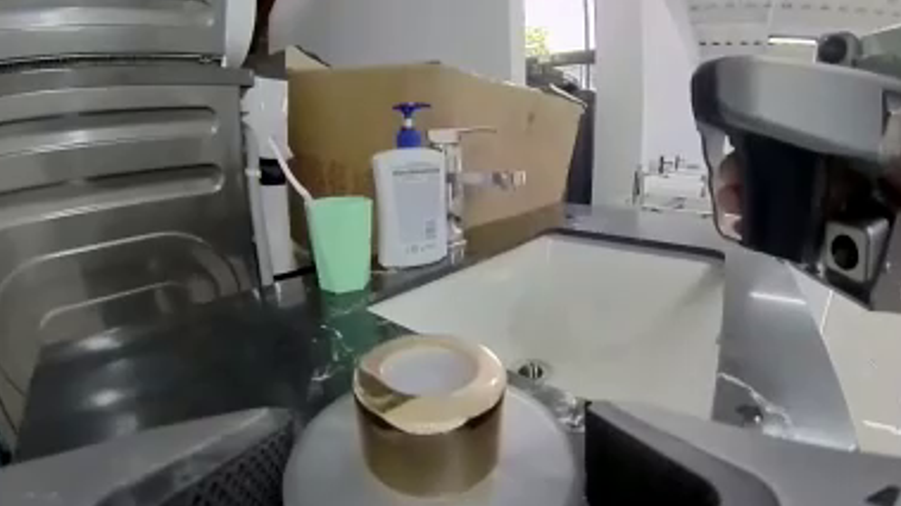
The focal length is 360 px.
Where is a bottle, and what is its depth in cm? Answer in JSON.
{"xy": [410, 172], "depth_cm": 41.8}
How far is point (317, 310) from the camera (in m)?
0.333
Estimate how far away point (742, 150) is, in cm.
12.3
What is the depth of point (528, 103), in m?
0.697
